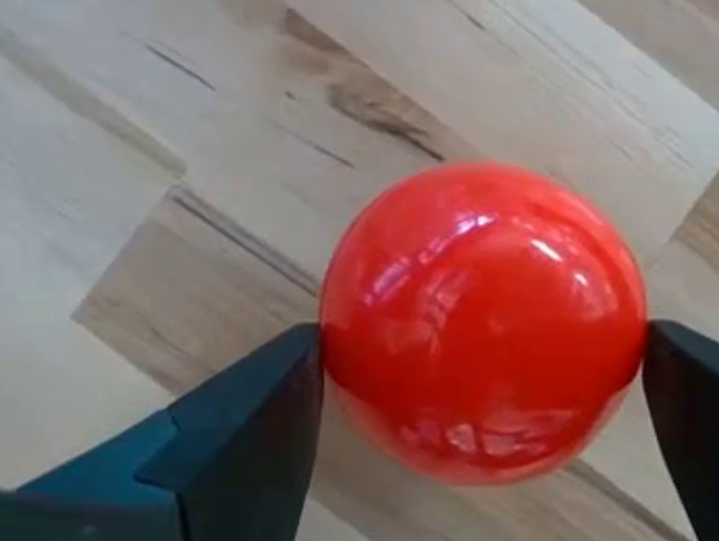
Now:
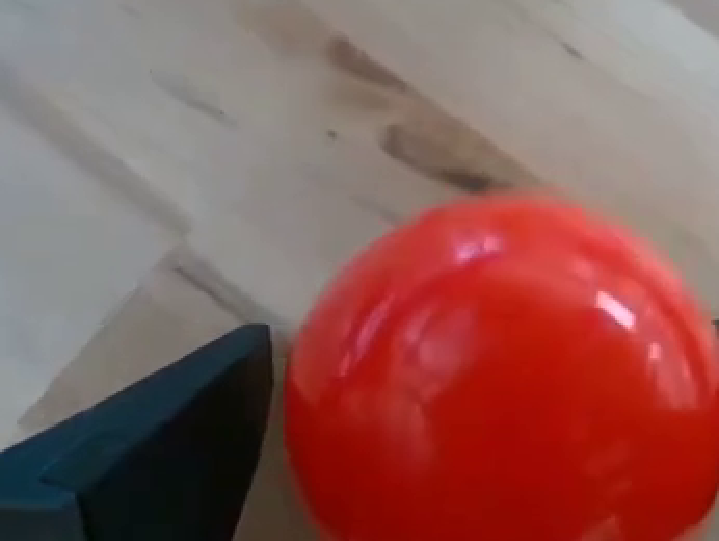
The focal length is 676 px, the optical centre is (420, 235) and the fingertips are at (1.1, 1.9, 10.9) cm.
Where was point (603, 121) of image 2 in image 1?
[496, 79]
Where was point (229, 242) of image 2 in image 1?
[217, 180]
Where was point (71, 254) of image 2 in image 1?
[93, 192]
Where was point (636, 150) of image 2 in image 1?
[520, 103]
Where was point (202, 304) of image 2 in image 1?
[202, 230]
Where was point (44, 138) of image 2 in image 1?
[57, 97]
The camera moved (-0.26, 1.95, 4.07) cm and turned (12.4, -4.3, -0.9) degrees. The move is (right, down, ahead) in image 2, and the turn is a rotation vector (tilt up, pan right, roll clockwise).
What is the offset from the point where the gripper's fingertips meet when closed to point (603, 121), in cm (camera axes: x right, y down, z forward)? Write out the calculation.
Match in image 1: (496, 79)
Lens distortion: small
With the camera's turn undone = (496, 79) rotated by (-12.4, 4.3, 0.9) degrees = (547, 229)
Parallax in y = 229 − 121 = 108 px
Pixels from centre = 229 − 235 = -6 px
Depth = (focal length × move down − pixels from centre × move ahead) / parallax = (676 × 1.95 − (-6) × 4.07) / 108 = (1318.2 − (-24.42)) / 108 = 1342.62 / 108 = 12.4 cm
Right of the camera = (x − centre x) × depth / focal length = (603 − 420) × 12.4 / 676 = 3.4 cm
Down from the camera = (y − centre y) × depth / focal length = (121 − 235) × 12.4 / 676 = -2.1 cm
Offset = (right, down, depth) − fingertips = (3.4, -2.1, 12.4) − (1.1, 1.9, 10.9) = (2.3, -4.0, 1.5) cm
Would the fingertips close on that exact spot? no
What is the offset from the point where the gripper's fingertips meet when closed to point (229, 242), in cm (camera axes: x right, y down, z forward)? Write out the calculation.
Match in image 1: (217, 180)
Lens distortion: small
With the camera's turn undone = (217, 180) rotated by (-12.4, 4.3, 0.9) degrees = (270, 324)
Parallax in y = 324 − 242 = 82 px
Pixels from centre = 324 − 235 = 89 px
Depth = (focal length × move down − pixels from centre × move ahead) / parallax = (676 × 1.95 − 89 × 4.07) / 82 = (1318.2 − 362.23) / 82 = 955.97 / 82 = 11.7 cm
Right of the camera = (x − centre x) × depth / focal length = (229 − 420) × 11.7 / 676 = -3.3 cm
Down from the camera = (y − centre y) × depth / focal length = (242 − 235) × 11.7 / 676 = 0.1 cm
Offset = (right, down, depth) − fingertips = (-3.3, 0.1, 11.7) − (1.1, 1.9, 10.9) = (-4.4, -1.8, 0.8) cm
Would the fingertips close on that exact spot? maybe
